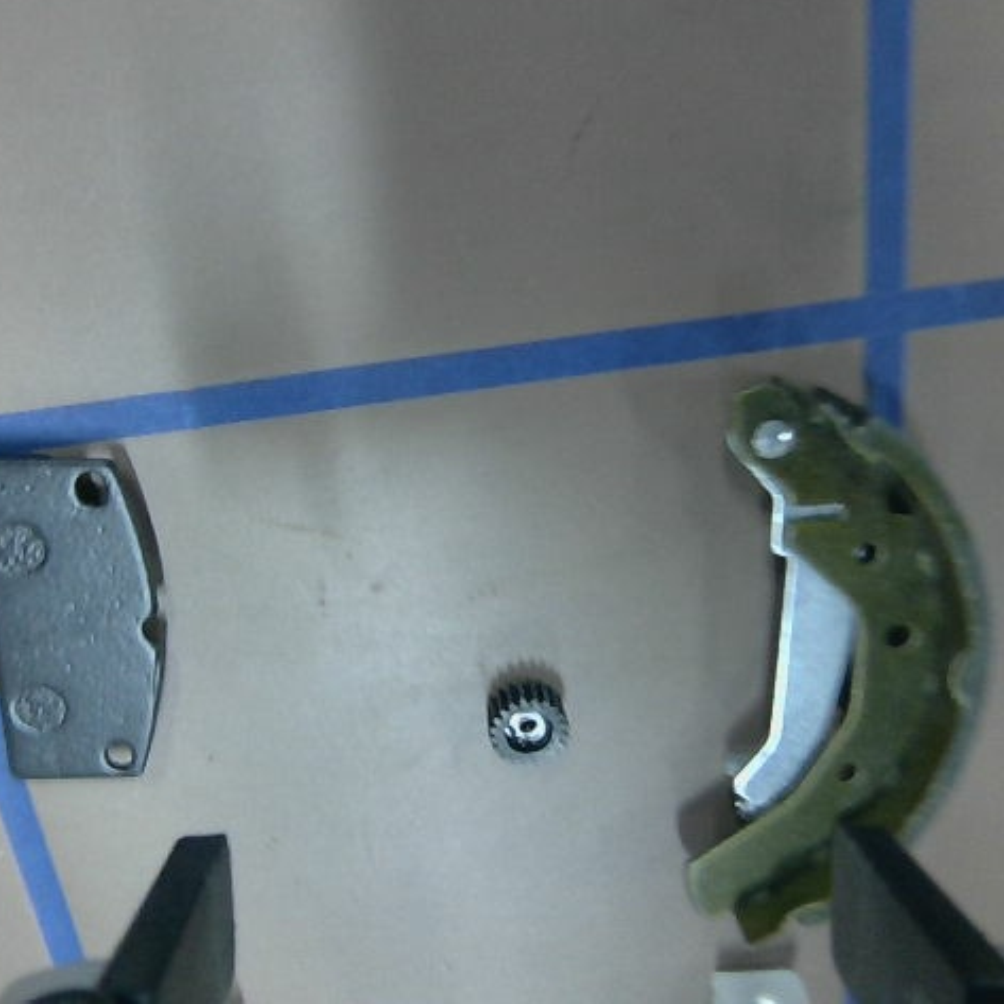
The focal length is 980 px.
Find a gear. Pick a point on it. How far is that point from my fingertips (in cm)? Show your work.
Where the fingertips would meet: pixel (525, 851), depth ≈ 16.0 cm
Gear: pixel (531, 726), depth ≈ 27.0 cm
Forward = object depth - fingertip depth = 27.0 - 16.0 = 11.0 cm
Right of the fingertips ≈ 1.0 cm
Down from the fingertips ≈ 0.5 cm
Straight-line distance = √(forward² + right² + down²) = √(11.0² + 1.0² + 0.5²) = 11.1 cm
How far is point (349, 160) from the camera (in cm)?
22.2
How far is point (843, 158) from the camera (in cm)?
22.8
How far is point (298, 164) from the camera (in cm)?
22.2
